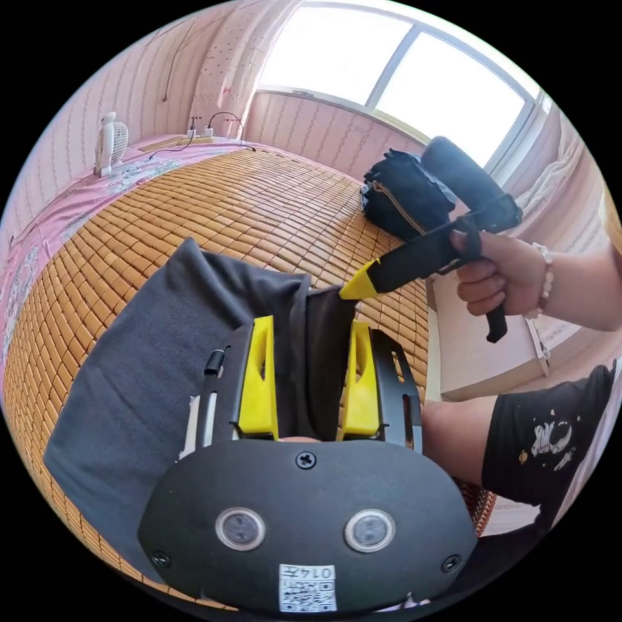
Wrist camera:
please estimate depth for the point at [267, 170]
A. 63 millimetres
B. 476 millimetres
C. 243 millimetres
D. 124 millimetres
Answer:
B
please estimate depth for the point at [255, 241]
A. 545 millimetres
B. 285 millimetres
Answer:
B
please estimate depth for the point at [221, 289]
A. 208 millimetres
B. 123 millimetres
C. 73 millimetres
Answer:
A
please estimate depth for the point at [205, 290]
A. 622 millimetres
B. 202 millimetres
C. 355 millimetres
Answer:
B
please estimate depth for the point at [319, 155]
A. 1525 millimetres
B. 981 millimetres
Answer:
B
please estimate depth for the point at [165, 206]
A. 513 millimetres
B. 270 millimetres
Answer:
B
